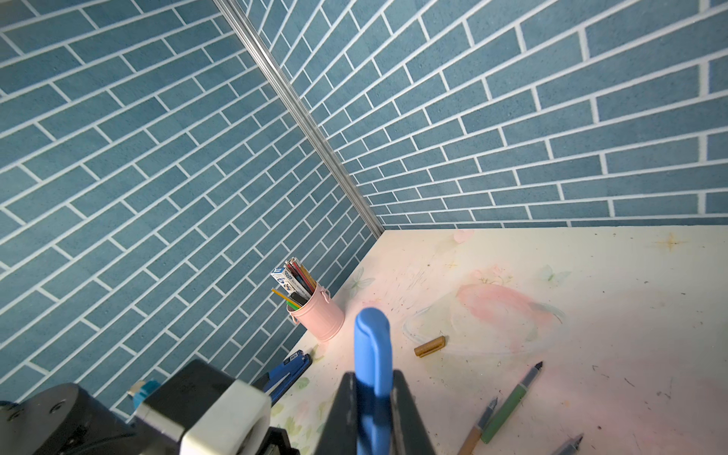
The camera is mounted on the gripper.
gripper move toward the tan pen at pixel 474,436 = right 13 centimetres, then down 26 centimetres, then forward 12 centimetres
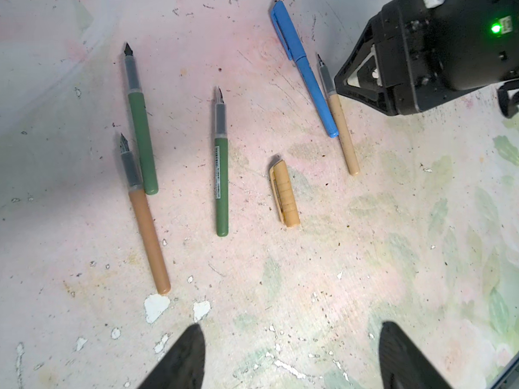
gripper move toward the blue pen at pixel 282,24 = left 1 centimetre, then up 7 centimetres, then forward 25 centimetres
